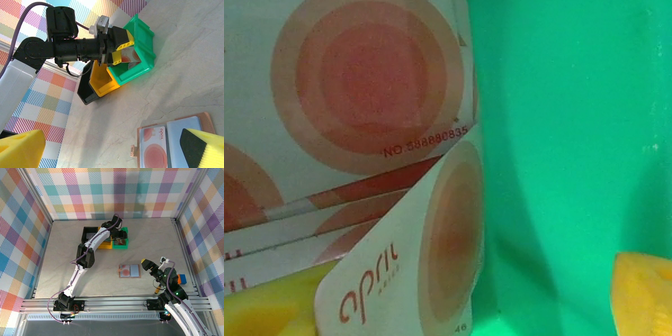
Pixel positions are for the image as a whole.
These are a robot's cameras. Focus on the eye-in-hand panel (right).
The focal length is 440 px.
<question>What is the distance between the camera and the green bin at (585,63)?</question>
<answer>around 10.1 centimetres</answer>
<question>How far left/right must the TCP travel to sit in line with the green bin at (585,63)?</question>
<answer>right: 2.1 centimetres</answer>
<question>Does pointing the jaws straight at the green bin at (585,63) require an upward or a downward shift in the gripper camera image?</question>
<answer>up</answer>
